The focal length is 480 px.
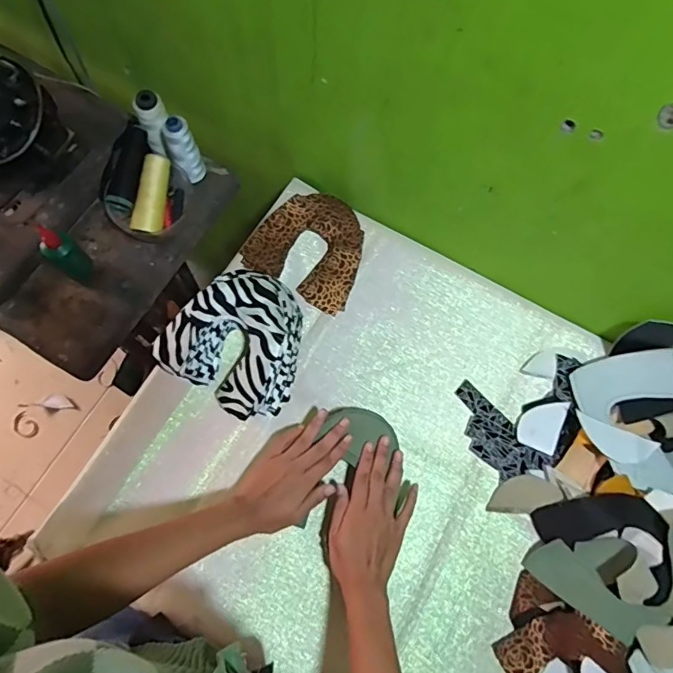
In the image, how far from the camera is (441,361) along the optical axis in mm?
671

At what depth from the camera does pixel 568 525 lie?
23.02 inches

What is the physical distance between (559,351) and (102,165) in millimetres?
728

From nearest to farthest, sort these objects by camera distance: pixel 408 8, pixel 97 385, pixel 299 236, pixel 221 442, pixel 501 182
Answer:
pixel 408 8 → pixel 501 182 → pixel 221 442 → pixel 299 236 → pixel 97 385

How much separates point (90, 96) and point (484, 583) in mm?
953

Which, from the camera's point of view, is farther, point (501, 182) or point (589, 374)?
point (589, 374)

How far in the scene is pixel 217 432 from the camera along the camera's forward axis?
63.3 cm

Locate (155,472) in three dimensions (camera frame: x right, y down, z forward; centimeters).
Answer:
(-23.3, 17.5, 60.7)

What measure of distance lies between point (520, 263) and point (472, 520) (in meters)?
0.337

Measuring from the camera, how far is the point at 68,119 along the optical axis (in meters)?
0.782

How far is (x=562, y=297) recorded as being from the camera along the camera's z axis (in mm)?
659

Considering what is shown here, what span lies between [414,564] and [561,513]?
0.186 m

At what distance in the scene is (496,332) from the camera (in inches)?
26.93

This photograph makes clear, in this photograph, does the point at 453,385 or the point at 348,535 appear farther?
the point at 453,385

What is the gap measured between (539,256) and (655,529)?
0.336 metres

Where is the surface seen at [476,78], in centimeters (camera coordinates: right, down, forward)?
(12.7, -23.6, 43.8)

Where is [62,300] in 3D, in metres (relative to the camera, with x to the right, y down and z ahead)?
(-0.393, -0.051, 0.662)

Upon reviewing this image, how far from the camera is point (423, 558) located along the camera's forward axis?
0.600m

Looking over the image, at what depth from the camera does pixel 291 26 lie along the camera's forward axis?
1.628ft

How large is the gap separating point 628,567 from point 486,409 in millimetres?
220

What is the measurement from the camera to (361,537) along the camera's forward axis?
0.544 metres

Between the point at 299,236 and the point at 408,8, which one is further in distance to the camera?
the point at 299,236

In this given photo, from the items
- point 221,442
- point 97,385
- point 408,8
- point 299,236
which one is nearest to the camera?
point 408,8
